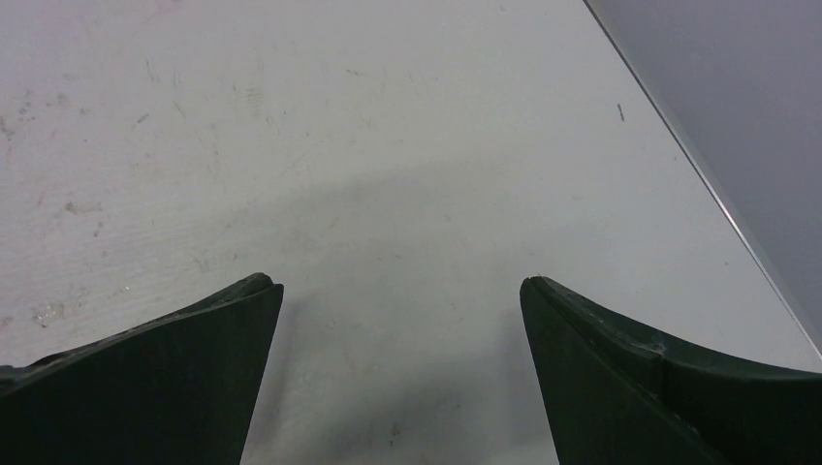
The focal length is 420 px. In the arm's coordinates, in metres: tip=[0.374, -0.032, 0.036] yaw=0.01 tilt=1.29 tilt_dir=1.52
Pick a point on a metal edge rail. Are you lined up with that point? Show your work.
Metal edge rail: pixel (702, 171)
Going straight down, the gripper lands at: (383, 309)
Error right in the picture ≈ 0.215 m
Error up in the picture ≈ 0.105 m
Picture right, in the arm's axes = (cos(yaw), sin(yaw)) = (cos(0.01), sin(0.01)) = (1.000, 0.010)
Picture up, in the arm's axes = (-sin(yaw), cos(yaw)) = (-0.010, 1.000)
Move = error right · picture right + error up · picture up = 0.215 · (1.000, 0.010) + 0.105 · (-0.010, 1.000) = (0.214, 0.107) m
Target = tip + move = (0.374, -0.032) + (0.214, 0.107) = (0.588, 0.075) m
Length of the move = √(0.214² + 0.107²) = 0.239 m
Lined up (within 0.02 m)? 0.239 ≥ 0.02, so no
